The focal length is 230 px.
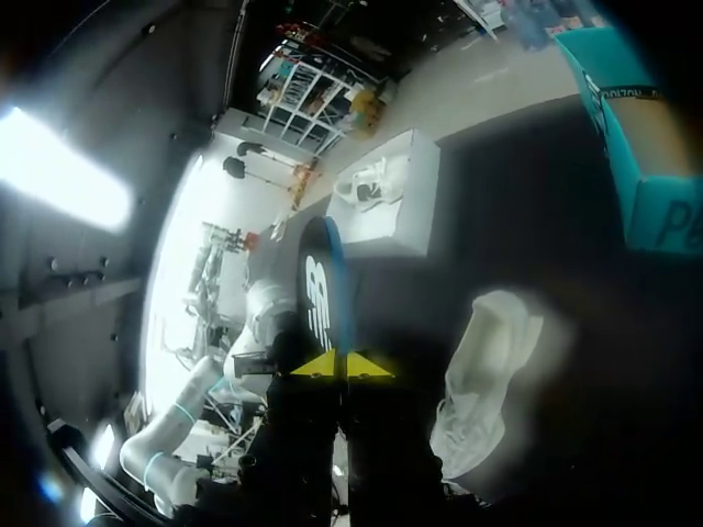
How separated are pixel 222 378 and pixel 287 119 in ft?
15.514

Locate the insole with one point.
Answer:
(320, 291)

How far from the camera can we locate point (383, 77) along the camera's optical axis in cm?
259.2

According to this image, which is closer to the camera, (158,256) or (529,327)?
(529,327)

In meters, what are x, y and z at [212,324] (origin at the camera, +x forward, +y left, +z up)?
(1.486, 0.976, -0.433)

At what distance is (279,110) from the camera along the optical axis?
3.630 m

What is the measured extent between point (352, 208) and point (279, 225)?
1.163 m

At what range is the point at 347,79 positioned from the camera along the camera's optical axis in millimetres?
2486

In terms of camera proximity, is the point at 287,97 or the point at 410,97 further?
the point at 287,97

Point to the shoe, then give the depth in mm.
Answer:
(483, 361), 220 mm

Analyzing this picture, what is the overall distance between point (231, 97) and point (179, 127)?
4.209 feet

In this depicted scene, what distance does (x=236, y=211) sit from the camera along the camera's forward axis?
160.55 inches

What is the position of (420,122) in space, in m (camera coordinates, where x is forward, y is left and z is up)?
(1.940, -0.771, 1.459)

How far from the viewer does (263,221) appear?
4.350 m

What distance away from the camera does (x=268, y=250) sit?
2.188 meters

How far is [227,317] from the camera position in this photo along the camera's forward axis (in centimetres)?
373.4

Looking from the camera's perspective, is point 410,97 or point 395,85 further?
point 395,85

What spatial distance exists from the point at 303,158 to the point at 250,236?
208.9 cm

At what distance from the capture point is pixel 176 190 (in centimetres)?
348.3
